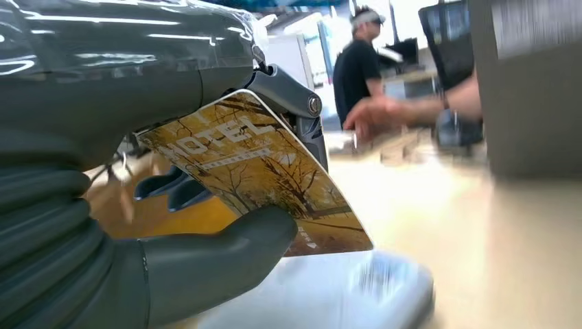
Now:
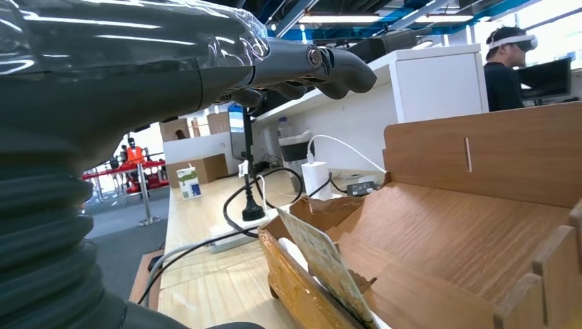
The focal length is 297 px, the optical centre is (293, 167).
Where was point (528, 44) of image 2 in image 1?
[379, 22]
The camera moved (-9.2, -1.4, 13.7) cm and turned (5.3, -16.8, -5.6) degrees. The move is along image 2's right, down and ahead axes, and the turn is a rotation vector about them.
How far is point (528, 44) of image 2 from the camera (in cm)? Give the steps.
Same point in image 1: (379, 22)
Lens distortion: small
With the camera's turn undone = (379, 22) rotated by (-5.3, 16.8, 5.6) degrees = (494, 51)
Parallax in x = 494 - 528 = -34 px
Pixels from centre = 494 - 293 = 201 px
Depth = (focal length · move right - pixels from centre · move ahead) / parallax = (297 · (-9.2) - 201 · 13.7) / (-34) = (-2732.4 - 2753.7) / (-34) = -5486.1 / (-34) = 161.4 cm
